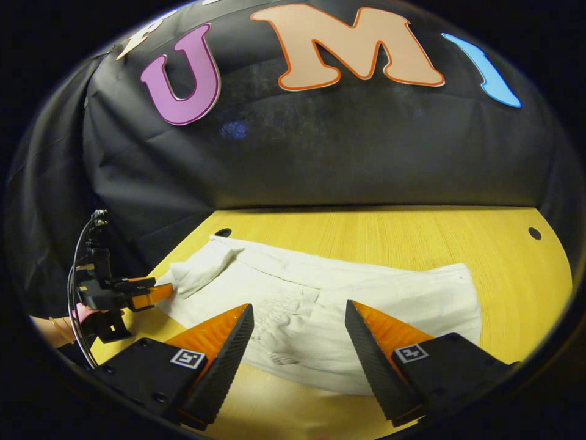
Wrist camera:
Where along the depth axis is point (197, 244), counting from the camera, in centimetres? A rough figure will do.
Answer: approx. 54 cm
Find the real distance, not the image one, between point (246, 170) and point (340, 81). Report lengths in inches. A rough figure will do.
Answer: approx. 14 in
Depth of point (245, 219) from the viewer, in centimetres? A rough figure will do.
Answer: approx. 60 cm
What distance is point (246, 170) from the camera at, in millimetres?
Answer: approx. 503 mm
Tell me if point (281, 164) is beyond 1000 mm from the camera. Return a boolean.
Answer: false
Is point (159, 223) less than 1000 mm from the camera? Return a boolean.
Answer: true
